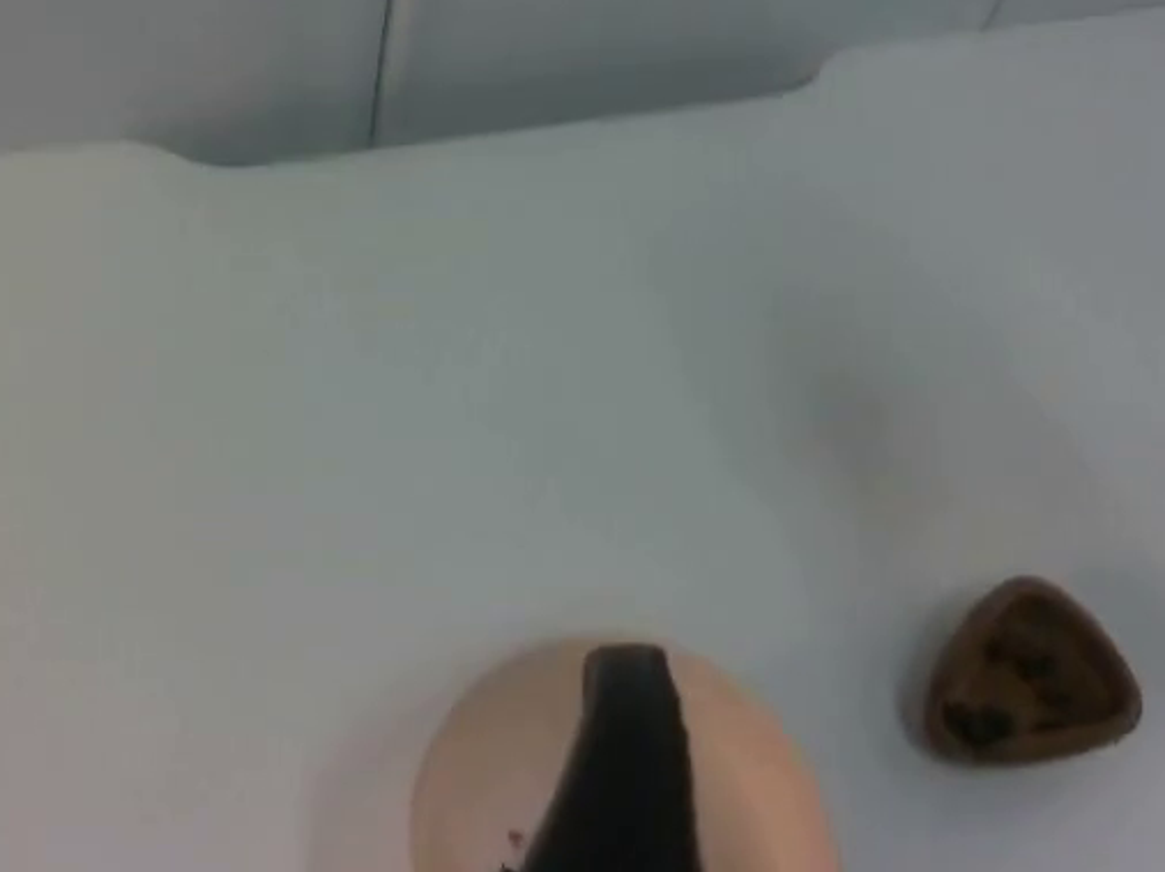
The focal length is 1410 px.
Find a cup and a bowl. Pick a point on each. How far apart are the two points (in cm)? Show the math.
Cup: pixel (1030, 670), depth ≈ 60.2 cm
Bowl: pixel (777, 799), depth ≈ 49.5 cm
Offset across the image ≈ 13.0 cm
Depth offset = 60.2 - 49.5 = 10.7 cm
Total distance = sqrt(offset across the image^2 + depth offset^2) = sqrt(13.0^2 + 10.7^2) = 16.8 cm
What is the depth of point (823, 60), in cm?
85.3
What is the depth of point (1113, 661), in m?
0.59
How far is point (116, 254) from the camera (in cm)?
66.1
